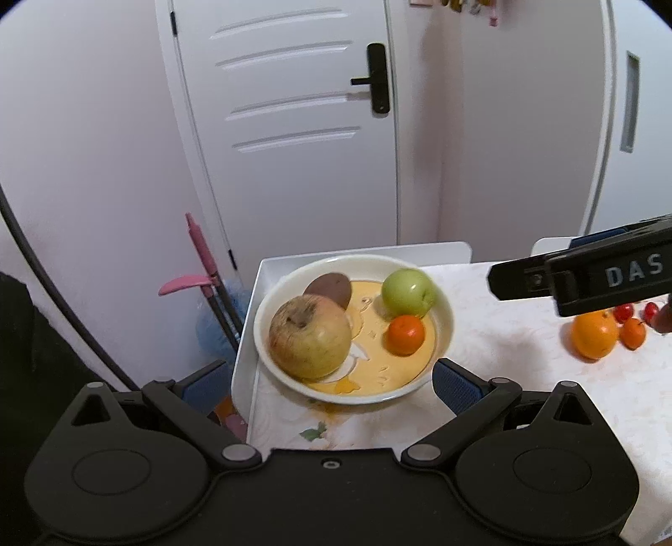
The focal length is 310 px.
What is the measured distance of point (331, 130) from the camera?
1061mm

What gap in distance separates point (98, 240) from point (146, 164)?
0.344 m

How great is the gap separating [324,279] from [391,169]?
981 mm

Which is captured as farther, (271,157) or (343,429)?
(271,157)

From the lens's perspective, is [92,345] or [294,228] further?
[294,228]

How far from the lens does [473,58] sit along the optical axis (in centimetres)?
65.8

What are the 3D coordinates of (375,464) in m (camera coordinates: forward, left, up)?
(0.058, -0.009, -0.036)

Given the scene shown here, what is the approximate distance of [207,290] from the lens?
0.529 metres

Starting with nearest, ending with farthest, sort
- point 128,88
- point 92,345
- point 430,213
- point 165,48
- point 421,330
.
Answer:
point 421,330, point 92,345, point 128,88, point 165,48, point 430,213

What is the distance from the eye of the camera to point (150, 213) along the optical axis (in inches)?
33.14

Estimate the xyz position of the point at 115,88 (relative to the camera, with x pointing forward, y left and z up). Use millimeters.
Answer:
(579, 608, 568)

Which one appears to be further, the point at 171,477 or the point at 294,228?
the point at 294,228

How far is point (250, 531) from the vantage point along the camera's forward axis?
3.9 cm

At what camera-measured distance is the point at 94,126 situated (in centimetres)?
52.8

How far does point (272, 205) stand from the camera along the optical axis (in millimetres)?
1247

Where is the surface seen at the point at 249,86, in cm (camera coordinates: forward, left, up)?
(93.3, 29.9, 74.1)

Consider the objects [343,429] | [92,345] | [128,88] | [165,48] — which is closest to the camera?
[343,429]

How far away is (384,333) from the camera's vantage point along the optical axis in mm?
316

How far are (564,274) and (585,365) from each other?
25.0 cm

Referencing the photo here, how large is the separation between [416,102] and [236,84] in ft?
2.198

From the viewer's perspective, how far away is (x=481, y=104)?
712 mm

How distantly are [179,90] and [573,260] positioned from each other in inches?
50.12

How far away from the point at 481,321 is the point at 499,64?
0.696 metres
